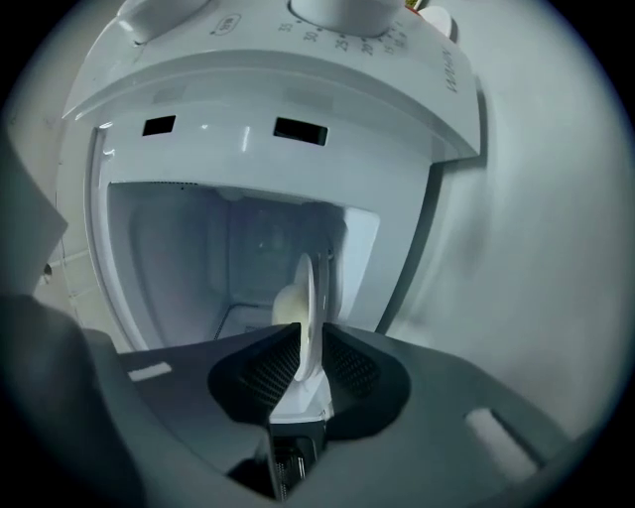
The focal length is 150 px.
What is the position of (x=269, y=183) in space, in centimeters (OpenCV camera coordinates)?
(-2.1, -3.1, 6.2)

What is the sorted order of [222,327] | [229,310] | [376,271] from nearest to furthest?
1. [376,271]
2. [222,327]
3. [229,310]

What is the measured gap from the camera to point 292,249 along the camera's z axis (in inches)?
13.91

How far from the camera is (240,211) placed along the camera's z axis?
0.316 m

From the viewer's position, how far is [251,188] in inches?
2.45

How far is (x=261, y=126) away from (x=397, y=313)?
0.149m

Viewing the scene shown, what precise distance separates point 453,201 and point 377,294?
0.080m

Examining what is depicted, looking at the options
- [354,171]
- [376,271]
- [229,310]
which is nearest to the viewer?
[354,171]

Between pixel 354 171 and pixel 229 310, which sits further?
pixel 229 310

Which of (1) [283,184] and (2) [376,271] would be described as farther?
(2) [376,271]

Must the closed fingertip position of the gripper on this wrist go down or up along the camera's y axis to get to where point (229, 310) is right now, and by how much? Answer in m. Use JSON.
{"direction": "down", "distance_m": 0.095}

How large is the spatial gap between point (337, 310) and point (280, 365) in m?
0.066

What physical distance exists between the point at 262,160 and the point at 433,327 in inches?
5.31

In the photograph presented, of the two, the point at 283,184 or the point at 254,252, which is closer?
the point at 283,184

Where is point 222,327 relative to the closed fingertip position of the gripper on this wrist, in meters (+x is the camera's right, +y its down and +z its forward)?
(-0.209, 0.121, 0.183)

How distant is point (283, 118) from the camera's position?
4.9 cm

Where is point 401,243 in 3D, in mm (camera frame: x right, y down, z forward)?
(50, -5, 82)

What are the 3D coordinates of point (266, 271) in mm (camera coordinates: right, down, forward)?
(-126, 48, 359)

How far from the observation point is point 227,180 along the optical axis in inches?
2.30

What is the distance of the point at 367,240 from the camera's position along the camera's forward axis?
0.086m

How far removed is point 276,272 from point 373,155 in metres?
0.343

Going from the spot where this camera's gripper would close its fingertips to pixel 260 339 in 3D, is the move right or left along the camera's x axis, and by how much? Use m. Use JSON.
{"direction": "left", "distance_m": 0.023}

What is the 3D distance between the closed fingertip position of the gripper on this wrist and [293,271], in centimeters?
26.8

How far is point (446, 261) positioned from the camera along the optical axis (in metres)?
0.078

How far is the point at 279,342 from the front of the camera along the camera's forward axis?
0.260 ft

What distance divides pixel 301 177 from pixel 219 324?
372mm

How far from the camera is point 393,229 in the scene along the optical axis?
0.078 meters
